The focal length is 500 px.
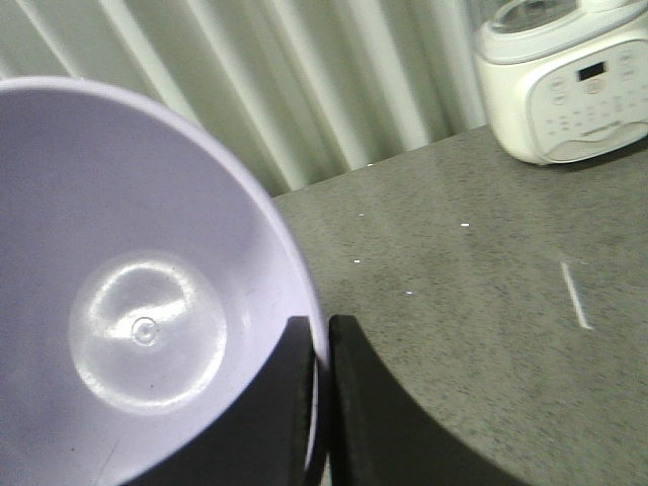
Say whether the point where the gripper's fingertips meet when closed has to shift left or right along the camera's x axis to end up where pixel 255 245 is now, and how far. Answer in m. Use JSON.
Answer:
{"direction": "left", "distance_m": 0.021}

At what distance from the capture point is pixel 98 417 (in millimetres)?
163

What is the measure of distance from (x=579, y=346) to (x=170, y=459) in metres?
0.49

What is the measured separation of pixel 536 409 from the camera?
17.52 inches

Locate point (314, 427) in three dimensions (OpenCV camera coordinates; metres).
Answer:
(-0.002, 0.041, 0.102)

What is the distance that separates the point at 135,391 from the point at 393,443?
4.90 inches

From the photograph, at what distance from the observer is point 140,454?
15.6cm

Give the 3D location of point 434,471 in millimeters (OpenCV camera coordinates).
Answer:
(13, 29, 61)

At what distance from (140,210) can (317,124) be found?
76.1 centimetres

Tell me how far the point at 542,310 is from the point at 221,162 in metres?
0.48

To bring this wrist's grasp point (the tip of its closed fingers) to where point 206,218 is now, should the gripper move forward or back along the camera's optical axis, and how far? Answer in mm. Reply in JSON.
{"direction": "forward", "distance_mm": 37}

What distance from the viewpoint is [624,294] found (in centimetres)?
50.1

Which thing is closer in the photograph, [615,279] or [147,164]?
[147,164]

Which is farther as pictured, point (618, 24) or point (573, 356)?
point (618, 24)

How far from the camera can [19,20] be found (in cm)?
82.8

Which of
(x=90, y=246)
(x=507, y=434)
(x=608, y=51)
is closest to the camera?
(x=90, y=246)

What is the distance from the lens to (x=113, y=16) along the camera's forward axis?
31.56 inches

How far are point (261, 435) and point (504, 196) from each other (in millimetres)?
691

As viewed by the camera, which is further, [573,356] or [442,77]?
[442,77]

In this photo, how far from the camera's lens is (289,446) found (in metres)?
0.07

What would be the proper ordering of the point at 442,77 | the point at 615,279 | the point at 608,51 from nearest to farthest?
1. the point at 615,279
2. the point at 608,51
3. the point at 442,77

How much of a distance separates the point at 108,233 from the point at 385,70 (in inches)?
28.71

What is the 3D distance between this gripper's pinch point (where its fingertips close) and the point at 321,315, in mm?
11

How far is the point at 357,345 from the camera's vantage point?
10.0 cm

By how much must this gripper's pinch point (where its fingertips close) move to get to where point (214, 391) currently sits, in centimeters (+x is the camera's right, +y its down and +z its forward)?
(-3.5, 2.3, 4.3)

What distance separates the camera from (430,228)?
2.343 feet

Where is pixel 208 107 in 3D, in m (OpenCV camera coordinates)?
(-0.202, -0.210, 0.887)
